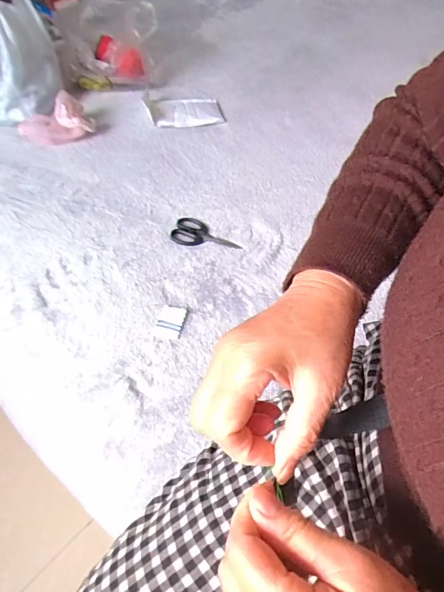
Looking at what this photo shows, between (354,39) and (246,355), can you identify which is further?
(354,39)

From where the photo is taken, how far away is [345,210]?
284 mm

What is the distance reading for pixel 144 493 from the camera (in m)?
0.414

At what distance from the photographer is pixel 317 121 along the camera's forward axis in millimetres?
872

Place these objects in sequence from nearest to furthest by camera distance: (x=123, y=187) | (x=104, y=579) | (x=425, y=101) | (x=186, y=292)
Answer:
(x=425, y=101) < (x=104, y=579) < (x=186, y=292) < (x=123, y=187)

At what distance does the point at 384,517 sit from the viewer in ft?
0.884

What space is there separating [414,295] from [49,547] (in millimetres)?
941

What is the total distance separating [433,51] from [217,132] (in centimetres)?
82.6

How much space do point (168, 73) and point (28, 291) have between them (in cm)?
75.2

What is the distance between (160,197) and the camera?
729 millimetres

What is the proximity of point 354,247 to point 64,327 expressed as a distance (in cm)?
40.9

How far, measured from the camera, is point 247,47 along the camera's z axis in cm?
111.8

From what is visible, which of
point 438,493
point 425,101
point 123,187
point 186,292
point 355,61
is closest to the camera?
point 438,493

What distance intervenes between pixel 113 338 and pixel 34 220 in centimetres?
28.5

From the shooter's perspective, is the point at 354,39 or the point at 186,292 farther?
the point at 354,39

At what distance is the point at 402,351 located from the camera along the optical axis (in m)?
0.211

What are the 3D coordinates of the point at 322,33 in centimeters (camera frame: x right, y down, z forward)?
(29.2, -75.8, 115.6)

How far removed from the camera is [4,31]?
2.611 ft

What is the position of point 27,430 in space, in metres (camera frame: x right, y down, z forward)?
(-0.237, 0.163, 0.486)

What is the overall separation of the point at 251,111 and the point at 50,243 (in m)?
0.553

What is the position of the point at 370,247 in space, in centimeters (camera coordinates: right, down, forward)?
(9.7, -3.2, 26.2)

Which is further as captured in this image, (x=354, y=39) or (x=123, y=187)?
(x=354, y=39)

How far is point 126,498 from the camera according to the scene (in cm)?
41.7
